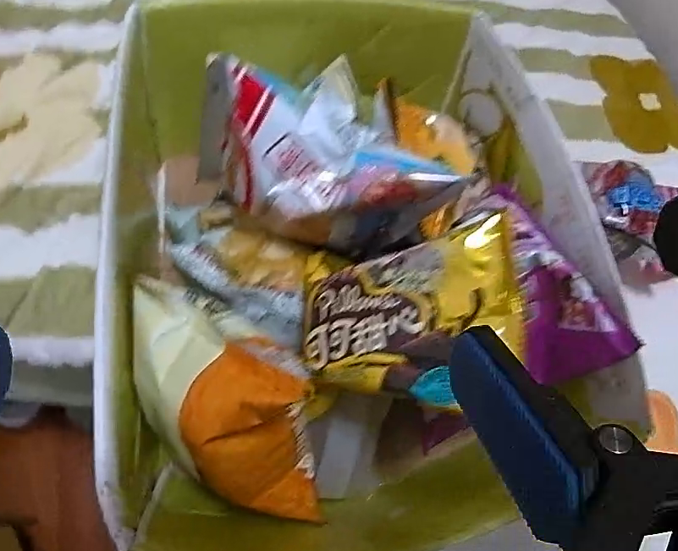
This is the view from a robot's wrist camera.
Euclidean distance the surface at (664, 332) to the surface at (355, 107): 34 centimetres
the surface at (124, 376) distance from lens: 21 centimetres
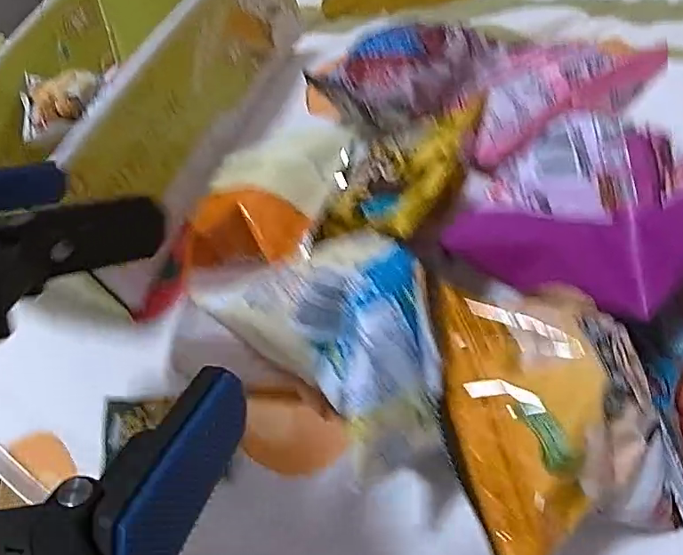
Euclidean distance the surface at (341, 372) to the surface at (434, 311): 5 centimetres
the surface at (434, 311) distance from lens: 19 centimetres
